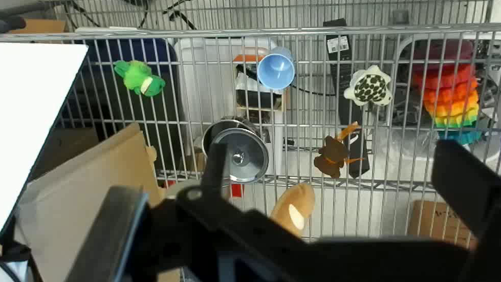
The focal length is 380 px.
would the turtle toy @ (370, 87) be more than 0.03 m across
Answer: yes
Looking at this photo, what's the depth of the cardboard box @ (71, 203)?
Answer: Around 55.6 cm.
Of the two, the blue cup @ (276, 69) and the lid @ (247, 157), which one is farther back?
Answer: The lid, it's more distant.
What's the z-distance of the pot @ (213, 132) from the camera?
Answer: I'd estimate 60.3 cm.
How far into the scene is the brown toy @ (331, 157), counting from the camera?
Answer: It's about 57.4 cm away.
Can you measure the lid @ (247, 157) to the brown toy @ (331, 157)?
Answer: Just about 12.9 cm.
